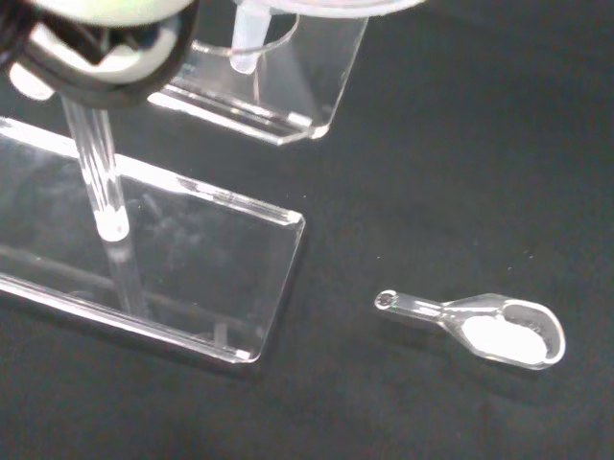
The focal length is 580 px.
Of the spot at (474, 93) and the spot at (374, 401), the one nearer the lens is the spot at (374, 401).
Of the spot at (323, 179) and the spot at (9, 366), the one nearer the lens is the spot at (9, 366).
Of the spot at (356, 184) and the spot at (260, 328), the one nearer the lens is the spot at (260, 328).
The camera sees the spot at (358, 184) at a depth of 375 millimeters.
In the real scene, the spot at (356, 184) and the spot at (323, 179) are separated by 21 millimeters, point to point.
The distance of the spot at (9, 366) from the spot at (474, 93) is about 348 millimeters.
